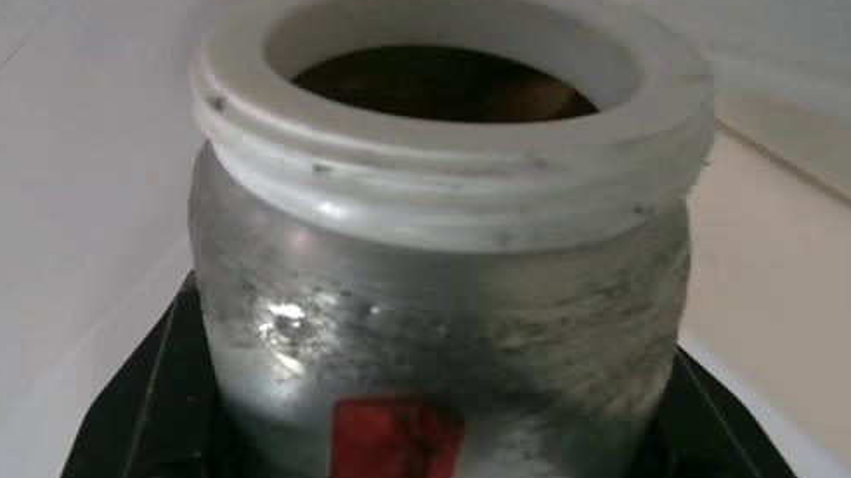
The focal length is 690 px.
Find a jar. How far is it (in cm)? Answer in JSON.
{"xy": [439, 381], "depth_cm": 5.4}
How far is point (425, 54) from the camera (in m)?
0.066
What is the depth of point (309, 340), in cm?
5.5
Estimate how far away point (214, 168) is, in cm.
5.8
